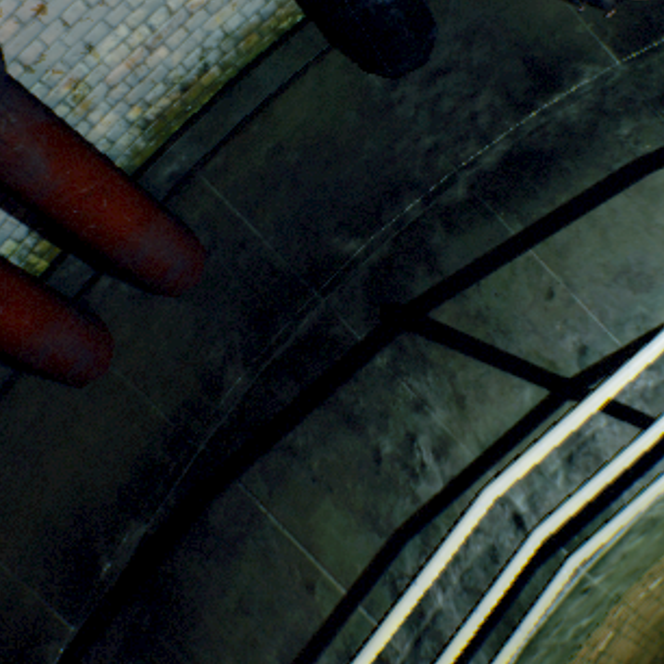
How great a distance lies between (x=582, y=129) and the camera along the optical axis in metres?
3.86

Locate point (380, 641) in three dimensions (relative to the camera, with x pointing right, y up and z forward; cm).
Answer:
(13, -81, 206)

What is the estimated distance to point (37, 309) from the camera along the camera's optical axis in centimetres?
414

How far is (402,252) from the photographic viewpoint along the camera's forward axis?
4.13 metres

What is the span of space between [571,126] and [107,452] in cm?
340

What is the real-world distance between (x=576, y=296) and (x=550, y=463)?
2.72ft

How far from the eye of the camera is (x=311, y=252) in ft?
14.2

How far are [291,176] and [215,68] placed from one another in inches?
36.0

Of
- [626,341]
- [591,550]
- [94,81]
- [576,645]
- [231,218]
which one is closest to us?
[591,550]

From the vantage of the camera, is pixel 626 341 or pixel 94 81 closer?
pixel 626 341

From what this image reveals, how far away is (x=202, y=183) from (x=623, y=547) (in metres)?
3.26

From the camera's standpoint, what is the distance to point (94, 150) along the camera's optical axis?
3.91 m

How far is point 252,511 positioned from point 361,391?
0.85 metres

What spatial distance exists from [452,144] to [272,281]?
1409 mm

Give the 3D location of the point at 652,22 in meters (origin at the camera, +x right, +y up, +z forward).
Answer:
(1.86, 1.80, 3.78)

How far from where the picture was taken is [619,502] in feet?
9.98

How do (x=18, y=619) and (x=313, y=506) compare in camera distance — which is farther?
(x=18, y=619)

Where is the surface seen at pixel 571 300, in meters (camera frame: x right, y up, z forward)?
(1.19, 0.18, 3.49)

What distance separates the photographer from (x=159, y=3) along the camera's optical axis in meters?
4.04

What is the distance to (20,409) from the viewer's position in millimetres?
4629

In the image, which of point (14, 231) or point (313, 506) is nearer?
point (313, 506)

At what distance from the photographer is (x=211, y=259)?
15.1 feet

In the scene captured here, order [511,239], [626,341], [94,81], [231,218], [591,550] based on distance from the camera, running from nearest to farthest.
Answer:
1. [591,550]
2. [626,341]
3. [511,239]
4. [94,81]
5. [231,218]
